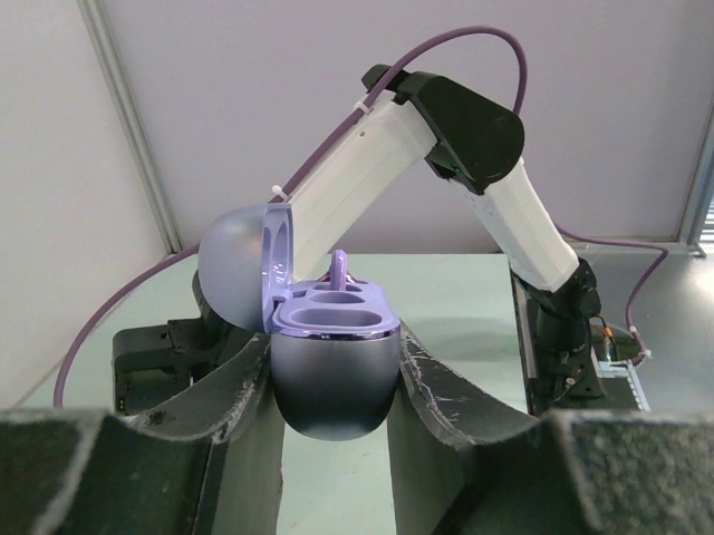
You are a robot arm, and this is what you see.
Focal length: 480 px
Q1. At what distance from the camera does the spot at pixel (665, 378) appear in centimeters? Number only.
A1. 59.6

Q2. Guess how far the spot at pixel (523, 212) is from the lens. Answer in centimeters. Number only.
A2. 47.5

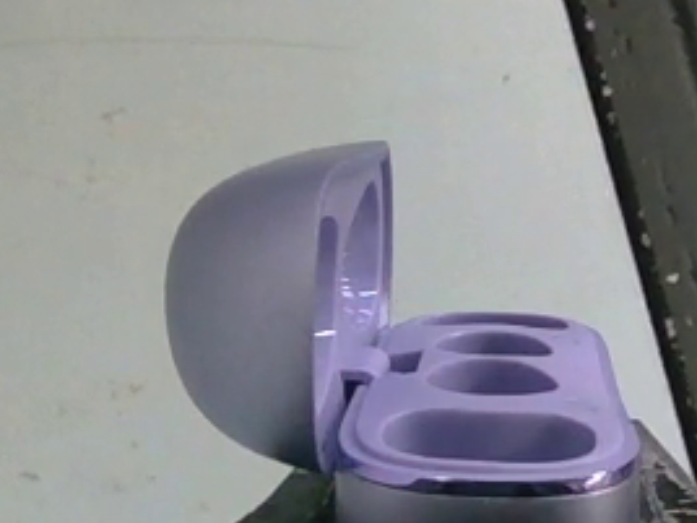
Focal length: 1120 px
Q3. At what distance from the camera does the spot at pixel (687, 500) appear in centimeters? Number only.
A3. 11.0

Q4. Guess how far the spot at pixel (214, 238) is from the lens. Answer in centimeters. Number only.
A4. 10.7

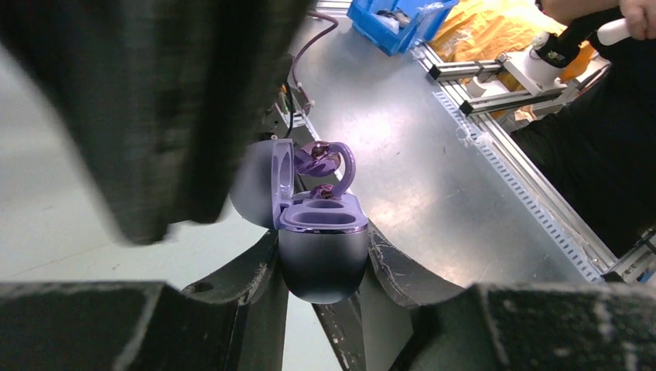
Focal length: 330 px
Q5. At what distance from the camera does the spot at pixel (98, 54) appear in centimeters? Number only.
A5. 4.5

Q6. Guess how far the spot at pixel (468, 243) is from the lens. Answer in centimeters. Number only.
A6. 53.2

